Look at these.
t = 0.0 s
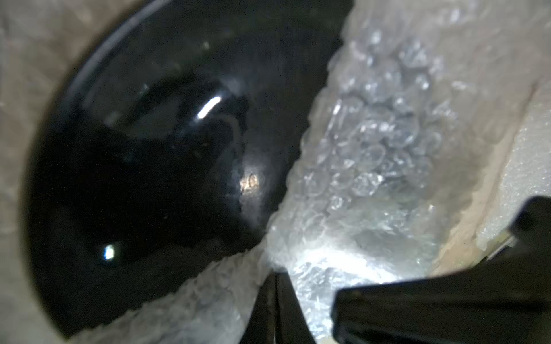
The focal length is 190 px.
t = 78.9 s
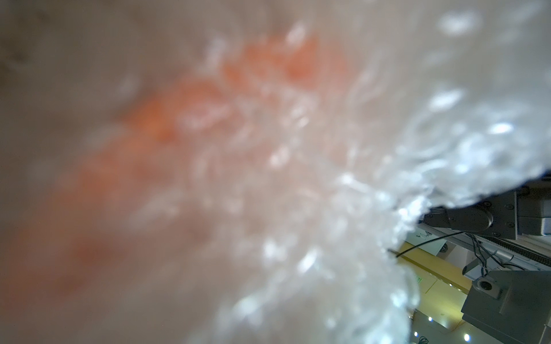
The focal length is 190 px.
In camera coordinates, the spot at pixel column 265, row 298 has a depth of 4.6 cm.
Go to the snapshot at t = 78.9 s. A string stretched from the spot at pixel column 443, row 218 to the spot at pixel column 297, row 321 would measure 30.9 cm.
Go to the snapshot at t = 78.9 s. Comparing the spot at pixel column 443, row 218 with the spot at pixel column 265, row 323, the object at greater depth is the spot at pixel column 443, row 218.
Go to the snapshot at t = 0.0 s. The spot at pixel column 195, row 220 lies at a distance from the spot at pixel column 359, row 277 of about 11.0 cm.
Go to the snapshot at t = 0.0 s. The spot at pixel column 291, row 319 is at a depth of 6.4 cm.
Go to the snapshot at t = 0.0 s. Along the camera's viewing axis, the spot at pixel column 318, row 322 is 11.8 cm out.
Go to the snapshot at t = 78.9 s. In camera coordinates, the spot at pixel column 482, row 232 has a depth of 25.0 cm.
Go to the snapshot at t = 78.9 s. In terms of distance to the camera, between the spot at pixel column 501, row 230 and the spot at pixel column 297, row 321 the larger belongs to the spot at pixel column 501, row 230.
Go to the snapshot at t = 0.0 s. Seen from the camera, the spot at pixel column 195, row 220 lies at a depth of 7.3 cm.
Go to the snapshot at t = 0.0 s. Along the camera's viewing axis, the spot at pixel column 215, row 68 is 6.0 cm out.
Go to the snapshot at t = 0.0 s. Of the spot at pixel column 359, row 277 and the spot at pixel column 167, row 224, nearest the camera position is the spot at pixel column 167, row 224.
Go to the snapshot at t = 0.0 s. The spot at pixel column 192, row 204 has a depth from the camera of 7.0 cm.
